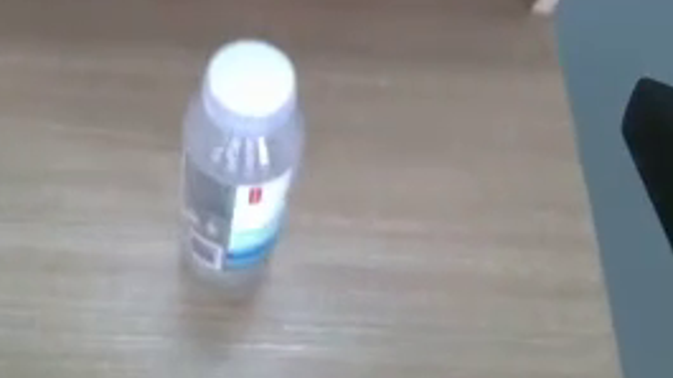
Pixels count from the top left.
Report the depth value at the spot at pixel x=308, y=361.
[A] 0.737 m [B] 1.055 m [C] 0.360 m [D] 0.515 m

[D]

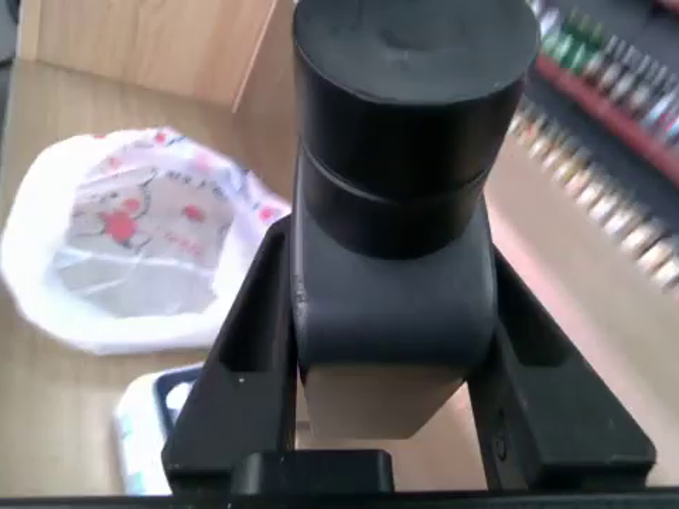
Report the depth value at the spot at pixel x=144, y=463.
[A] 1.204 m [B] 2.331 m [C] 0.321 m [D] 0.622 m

[C]

